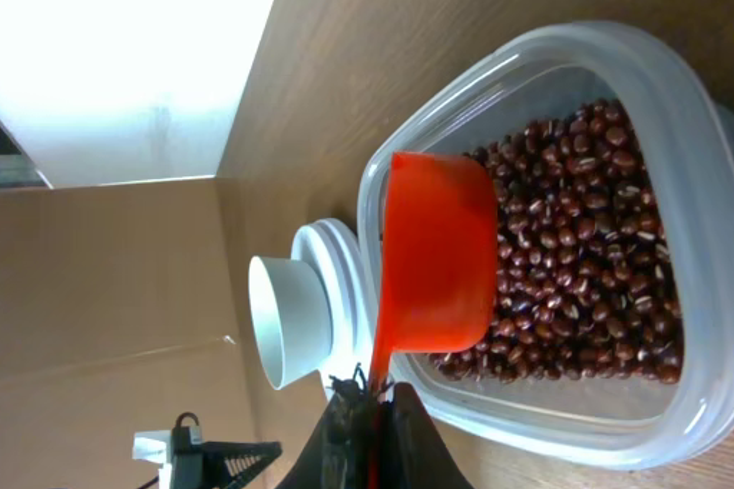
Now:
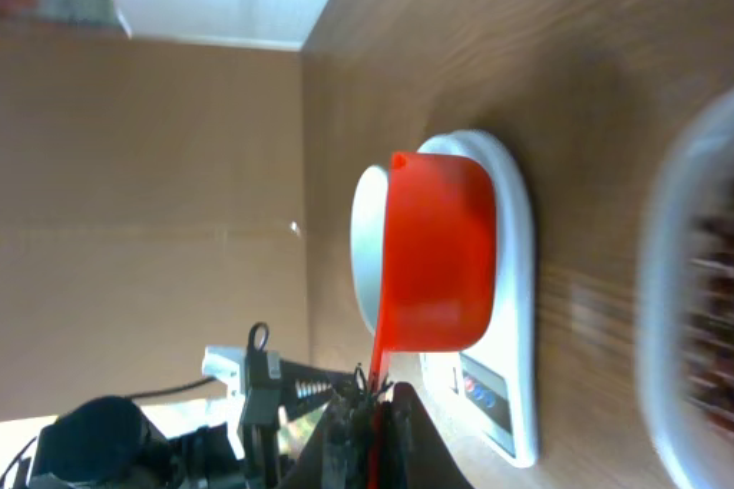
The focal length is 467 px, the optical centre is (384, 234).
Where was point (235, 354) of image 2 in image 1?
[162, 435]
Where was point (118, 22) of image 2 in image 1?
[39, 179]
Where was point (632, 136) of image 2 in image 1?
hidden
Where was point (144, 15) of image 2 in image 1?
[63, 170]
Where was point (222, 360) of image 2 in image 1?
[151, 442]
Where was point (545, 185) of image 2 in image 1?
hidden
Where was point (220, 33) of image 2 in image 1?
[136, 174]
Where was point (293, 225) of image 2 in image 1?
[226, 337]
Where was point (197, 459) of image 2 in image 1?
moved
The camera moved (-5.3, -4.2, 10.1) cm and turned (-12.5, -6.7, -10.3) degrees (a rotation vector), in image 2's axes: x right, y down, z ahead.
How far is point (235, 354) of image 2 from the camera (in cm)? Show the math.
Same point in image 1: (162, 435)
Lens distortion: small
Without the rotation = (162, 435) rotated by (12.5, 6.7, 10.3) degrees = (216, 284)
Shift in y = 284 - 354 = -70 px
Pixels from centre = 284 - 234 = 50 px
Depth = (focal length · move down - pixels from centre · move ahead) / shift = (467 · (-4.2) - 50 · 10.1) / (-70) = (-1961.4 - 505) / (-70) = -2466.4 / (-70) = 35.2 cm
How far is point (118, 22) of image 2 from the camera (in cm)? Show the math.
Same point in image 1: (39, 179)
Lens distortion: small
Without the rotation = (39, 179) rotated by (12.5, 6.7, 10.3) degrees = (122, 23)
Shift in x = 122 - 118 = 4 px, too small to triangulate
Estimated depth ≈ 98.9 cm
